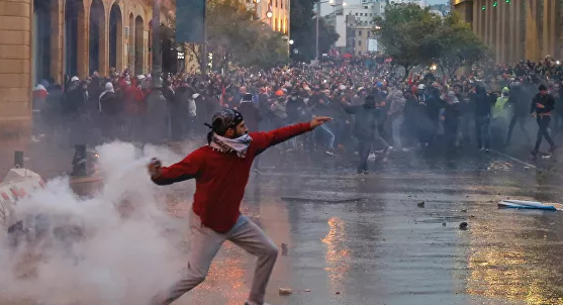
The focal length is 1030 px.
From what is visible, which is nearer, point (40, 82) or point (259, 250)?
point (259, 250)

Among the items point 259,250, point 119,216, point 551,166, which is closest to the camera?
point 259,250

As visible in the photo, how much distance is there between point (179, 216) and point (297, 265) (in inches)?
143

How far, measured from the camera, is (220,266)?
992 centimetres

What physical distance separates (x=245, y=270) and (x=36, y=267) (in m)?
1.91

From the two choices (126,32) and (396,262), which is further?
(126,32)

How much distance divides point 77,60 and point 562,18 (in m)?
31.2

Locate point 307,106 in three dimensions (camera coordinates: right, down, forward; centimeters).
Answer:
(63, -111, 2480)

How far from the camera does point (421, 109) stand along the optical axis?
24.5 metres

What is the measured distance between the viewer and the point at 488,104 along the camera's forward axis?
24.3m

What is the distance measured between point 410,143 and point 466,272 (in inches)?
663

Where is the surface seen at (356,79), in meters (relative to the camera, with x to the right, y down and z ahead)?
(4.24, -4.15, 58.29)

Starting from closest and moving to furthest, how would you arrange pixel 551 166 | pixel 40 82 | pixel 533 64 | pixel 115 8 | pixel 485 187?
pixel 485 187 < pixel 551 166 < pixel 40 82 < pixel 115 8 < pixel 533 64

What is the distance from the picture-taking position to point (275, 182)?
1793 centimetres

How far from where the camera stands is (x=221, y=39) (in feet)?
161

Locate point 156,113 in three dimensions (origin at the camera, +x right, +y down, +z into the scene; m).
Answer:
(-2.77, -0.86, 22.74)

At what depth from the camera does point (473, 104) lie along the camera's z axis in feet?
80.8

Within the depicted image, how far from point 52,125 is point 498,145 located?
10998 mm

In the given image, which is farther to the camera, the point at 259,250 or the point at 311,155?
the point at 311,155

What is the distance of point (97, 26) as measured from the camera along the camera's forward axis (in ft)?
108

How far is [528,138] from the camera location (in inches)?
1084

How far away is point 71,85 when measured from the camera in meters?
25.7

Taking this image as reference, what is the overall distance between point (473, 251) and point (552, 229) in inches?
82.4
